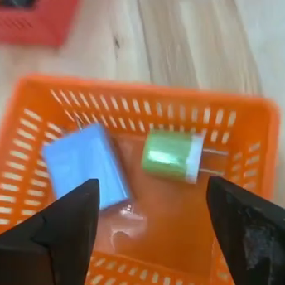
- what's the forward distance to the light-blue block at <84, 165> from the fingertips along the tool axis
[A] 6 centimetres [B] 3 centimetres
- A
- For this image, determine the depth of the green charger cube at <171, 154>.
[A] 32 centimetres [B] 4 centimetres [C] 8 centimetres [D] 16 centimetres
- D
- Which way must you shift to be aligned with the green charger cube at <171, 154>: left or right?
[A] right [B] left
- A
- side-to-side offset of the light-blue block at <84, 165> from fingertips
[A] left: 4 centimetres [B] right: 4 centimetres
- A
